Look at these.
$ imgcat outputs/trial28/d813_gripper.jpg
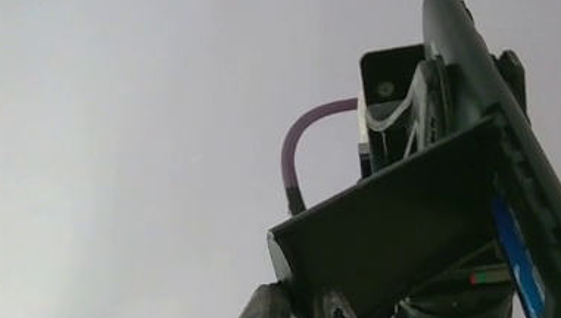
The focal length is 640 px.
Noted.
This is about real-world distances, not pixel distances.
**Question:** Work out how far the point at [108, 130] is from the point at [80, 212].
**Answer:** Straight line: 11.2 cm.

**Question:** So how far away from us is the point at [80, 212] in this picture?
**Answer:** 80.5 cm or so.

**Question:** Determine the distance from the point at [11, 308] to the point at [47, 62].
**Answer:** Roughly 32.7 cm in a straight line.

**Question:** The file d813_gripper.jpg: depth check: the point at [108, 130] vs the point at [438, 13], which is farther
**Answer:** The point at [108, 130] sits farther back.

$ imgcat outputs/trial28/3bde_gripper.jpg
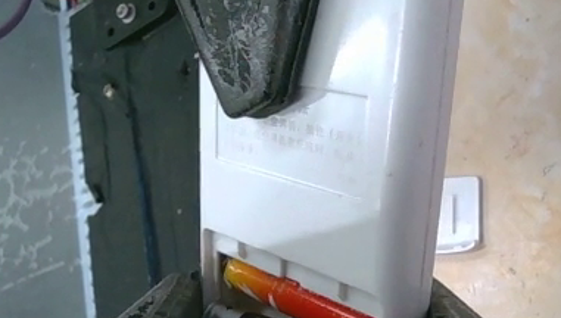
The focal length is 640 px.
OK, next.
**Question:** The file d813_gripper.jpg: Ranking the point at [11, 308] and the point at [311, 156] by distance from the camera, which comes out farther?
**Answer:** The point at [11, 308] is the more distant one.

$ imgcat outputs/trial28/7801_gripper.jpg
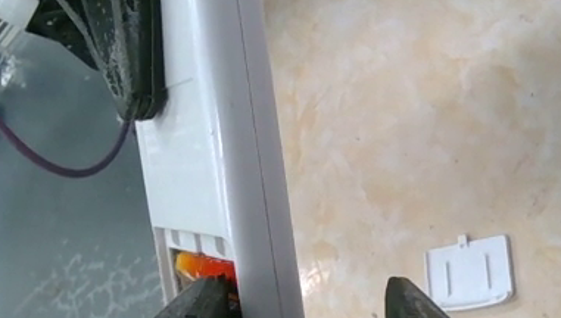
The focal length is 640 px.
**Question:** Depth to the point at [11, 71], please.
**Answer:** 87.4 cm or so.

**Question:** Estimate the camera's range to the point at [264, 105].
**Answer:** The depth is 13.5 cm.

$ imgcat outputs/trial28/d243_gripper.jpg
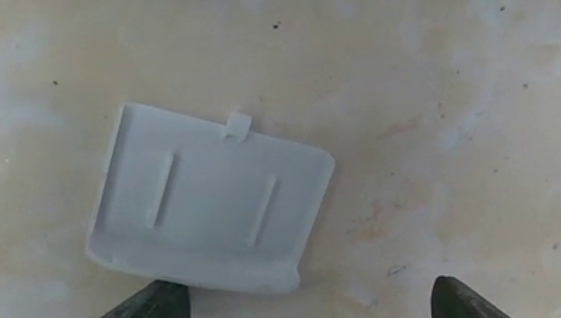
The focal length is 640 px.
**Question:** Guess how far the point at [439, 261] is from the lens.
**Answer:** Approximately 16.8 cm.

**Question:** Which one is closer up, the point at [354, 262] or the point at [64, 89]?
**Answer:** The point at [64, 89] is nearer.

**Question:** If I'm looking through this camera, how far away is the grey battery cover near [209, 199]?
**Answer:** 14.5 cm.

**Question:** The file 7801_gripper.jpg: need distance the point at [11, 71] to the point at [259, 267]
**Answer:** approx 83.1 cm

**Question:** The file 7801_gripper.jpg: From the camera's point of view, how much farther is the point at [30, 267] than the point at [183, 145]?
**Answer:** It's 54.5 cm deeper.

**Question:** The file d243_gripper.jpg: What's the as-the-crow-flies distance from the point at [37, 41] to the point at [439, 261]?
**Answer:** ~11.0 cm

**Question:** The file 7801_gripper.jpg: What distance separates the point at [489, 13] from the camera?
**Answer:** The depth is 35.9 cm.

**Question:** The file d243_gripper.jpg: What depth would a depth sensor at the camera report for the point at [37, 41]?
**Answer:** I'd say 12.5 cm.

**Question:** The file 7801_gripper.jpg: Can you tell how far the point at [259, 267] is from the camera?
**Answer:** It's 13.3 cm away.

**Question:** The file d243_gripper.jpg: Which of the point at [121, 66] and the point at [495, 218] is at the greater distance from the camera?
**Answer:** The point at [495, 218].

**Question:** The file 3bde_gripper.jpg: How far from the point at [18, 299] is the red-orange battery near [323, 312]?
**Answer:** Estimated: 41.2 cm.

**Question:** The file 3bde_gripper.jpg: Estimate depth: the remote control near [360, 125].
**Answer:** I'd say 10.6 cm.

